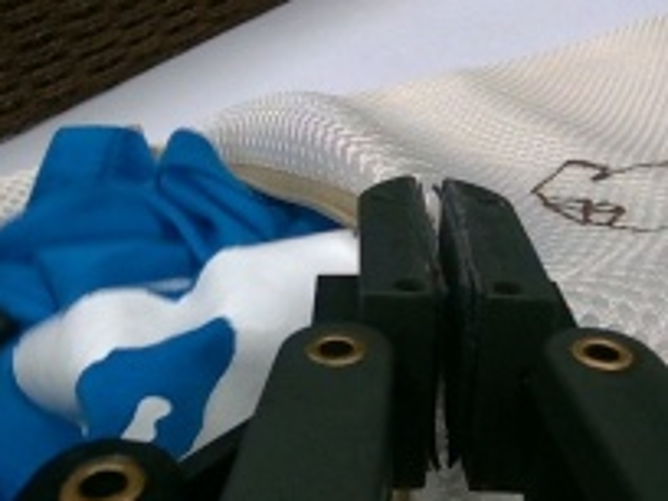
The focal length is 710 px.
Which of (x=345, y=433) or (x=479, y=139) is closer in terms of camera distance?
(x=345, y=433)

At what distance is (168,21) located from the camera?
15.24 inches

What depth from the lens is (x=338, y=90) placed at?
35.4 cm

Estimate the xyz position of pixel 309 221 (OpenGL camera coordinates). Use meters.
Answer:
(-0.006, 0.008, -0.190)

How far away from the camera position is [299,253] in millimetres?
148

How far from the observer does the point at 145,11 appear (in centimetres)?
37.6

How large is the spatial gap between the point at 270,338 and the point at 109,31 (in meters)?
0.295

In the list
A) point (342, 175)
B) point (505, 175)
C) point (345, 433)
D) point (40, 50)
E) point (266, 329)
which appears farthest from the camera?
point (40, 50)

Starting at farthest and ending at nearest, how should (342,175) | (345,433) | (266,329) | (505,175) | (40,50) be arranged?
(40,50) > (505,175) > (342,175) > (266,329) > (345,433)

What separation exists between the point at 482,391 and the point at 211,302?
0.222ft

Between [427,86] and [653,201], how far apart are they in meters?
0.116

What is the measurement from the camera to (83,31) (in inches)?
14.05

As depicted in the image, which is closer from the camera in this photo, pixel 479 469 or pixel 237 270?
pixel 479 469

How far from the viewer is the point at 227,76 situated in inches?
14.91

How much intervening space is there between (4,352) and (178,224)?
0.168 ft

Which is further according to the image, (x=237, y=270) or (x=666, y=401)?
(x=237, y=270)

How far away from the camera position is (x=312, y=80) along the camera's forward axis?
36.3 centimetres

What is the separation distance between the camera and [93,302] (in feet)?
0.455

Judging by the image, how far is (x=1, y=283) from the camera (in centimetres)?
16.6

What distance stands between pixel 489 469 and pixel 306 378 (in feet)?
0.088

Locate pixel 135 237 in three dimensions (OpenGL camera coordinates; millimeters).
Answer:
(-49, 3, -179)

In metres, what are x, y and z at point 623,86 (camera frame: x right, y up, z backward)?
(0.131, 0.074, -0.312)

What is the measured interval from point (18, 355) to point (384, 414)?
0.350 feet
